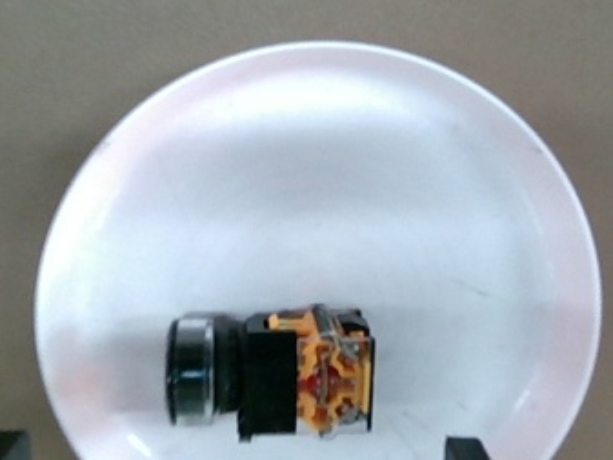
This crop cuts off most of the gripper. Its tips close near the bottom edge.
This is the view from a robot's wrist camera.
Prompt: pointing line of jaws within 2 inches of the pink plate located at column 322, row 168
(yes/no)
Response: No

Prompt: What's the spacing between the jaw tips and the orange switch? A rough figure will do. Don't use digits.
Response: Two inches

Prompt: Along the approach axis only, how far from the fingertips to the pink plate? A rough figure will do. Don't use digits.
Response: Three inches

